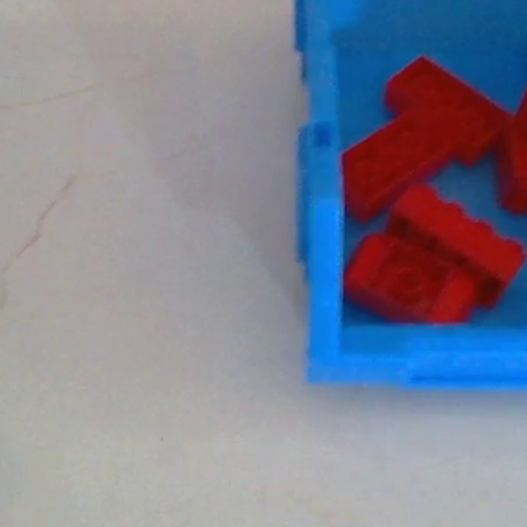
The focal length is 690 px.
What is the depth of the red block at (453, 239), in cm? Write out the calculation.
True size ~ 6.3 cm
Endpoints: (399, 200), (511, 281)
Size in pixels = sqrt((511 - 399)**2 + (281 - 200)**2) = 138 px
Depth = focal length * true size / size in pixels = 690 * 6.3 / 138 = 31.5 cm
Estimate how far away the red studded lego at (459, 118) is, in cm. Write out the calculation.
True size ~ 6.8 cm
Endpoints: (397, 73), (495, 144)
Size in pixels = sqrt((495 - 397)**2 + (144 - 73)**2) = 121 px
Depth = focal length * true size / size in pixels = 690 * 6.8 / 121 = 38.8 cm
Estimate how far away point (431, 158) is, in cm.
35.8
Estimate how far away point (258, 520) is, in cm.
28.9
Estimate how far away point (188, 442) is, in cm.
30.7
